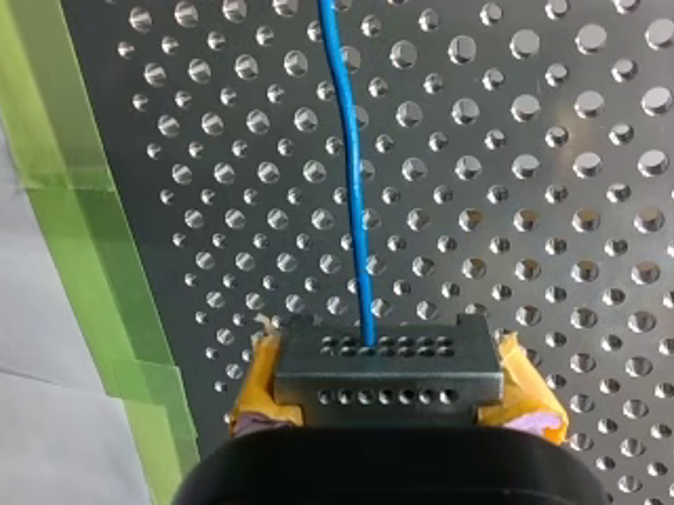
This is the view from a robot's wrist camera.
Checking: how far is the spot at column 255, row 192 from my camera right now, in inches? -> 10.4 in
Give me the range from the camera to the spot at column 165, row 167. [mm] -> 271 mm
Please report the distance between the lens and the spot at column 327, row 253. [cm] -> 26.2 cm
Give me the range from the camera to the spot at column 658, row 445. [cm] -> 24.7 cm
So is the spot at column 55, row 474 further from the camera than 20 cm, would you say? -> yes
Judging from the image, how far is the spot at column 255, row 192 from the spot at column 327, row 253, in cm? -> 3.9 cm
